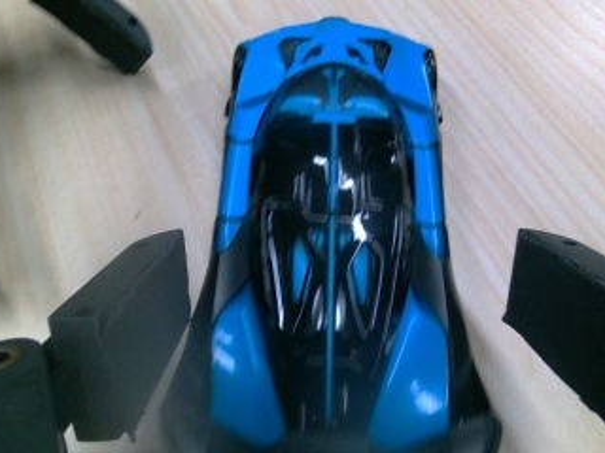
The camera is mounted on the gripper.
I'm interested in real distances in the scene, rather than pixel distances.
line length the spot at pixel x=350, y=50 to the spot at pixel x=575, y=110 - 89mm
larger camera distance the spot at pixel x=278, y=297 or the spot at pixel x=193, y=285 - The spot at pixel x=193, y=285
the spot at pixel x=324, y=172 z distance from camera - 111mm
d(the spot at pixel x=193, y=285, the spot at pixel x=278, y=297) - 33mm
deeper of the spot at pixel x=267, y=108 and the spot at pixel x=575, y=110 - The spot at pixel x=575, y=110
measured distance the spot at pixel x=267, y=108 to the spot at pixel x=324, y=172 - 31mm
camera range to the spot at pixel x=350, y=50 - 136mm
